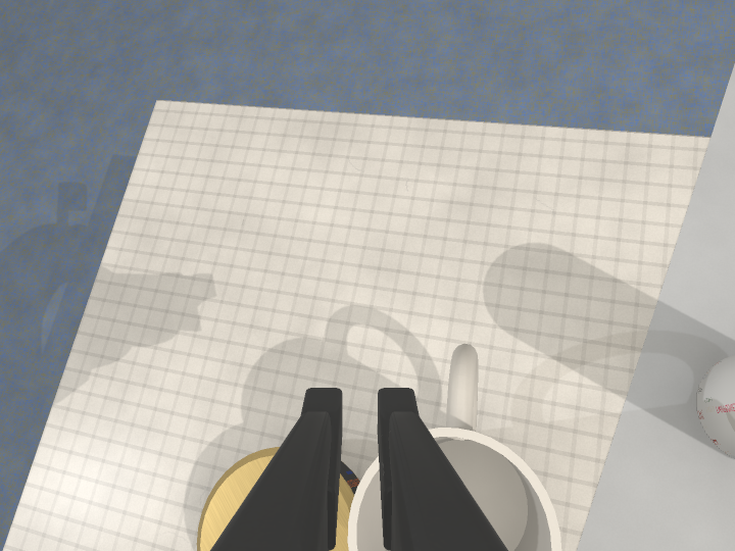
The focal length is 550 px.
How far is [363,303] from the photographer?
12.70 inches

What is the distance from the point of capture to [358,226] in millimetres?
338

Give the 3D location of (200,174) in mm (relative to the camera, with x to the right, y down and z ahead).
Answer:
(-113, -68, 373)

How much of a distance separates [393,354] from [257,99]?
976mm

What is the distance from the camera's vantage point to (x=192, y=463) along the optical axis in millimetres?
316

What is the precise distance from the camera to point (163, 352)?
0.34m

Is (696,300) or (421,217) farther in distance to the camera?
(421,217)

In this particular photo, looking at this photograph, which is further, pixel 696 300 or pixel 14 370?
pixel 14 370

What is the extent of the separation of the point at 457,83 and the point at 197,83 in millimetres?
566

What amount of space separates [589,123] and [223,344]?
876 millimetres

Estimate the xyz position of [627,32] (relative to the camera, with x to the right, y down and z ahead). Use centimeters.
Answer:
(48.5, -45.5, 102.7)

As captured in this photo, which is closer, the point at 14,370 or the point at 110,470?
the point at 110,470

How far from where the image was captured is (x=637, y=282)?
294 mm

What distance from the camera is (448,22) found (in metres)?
1.11

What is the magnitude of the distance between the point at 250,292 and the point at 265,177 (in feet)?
0.26

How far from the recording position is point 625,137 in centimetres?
31.9

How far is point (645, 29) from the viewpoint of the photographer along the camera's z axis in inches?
40.20
